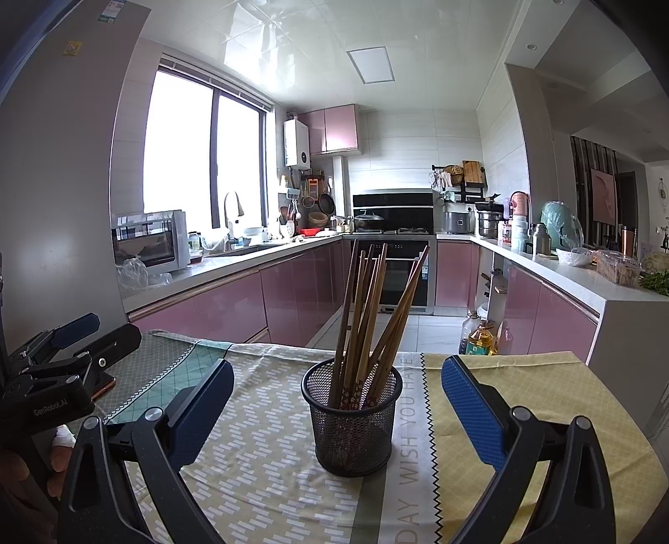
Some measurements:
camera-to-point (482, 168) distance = 2.27 m
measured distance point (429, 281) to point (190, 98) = 2.54 m
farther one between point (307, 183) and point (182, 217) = point (307, 183)
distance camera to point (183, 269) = 0.93 m
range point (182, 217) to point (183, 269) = 0.22 m
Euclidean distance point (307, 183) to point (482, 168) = 2.00 m
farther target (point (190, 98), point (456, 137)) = point (456, 137)
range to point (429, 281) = 2.29 m
